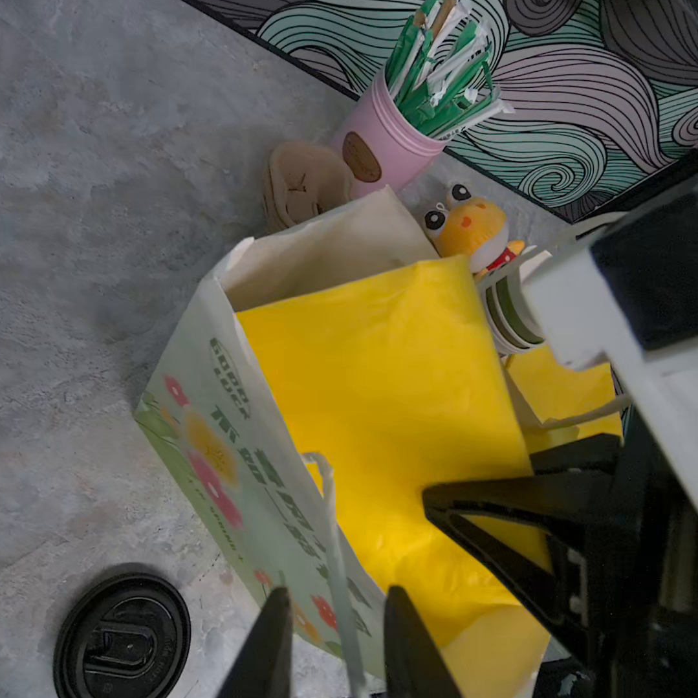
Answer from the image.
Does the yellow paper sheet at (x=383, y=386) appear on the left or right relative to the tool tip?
right
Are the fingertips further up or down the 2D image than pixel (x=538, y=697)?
up
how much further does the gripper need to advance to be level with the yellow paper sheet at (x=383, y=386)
3.8 in
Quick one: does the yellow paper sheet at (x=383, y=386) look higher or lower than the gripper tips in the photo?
higher
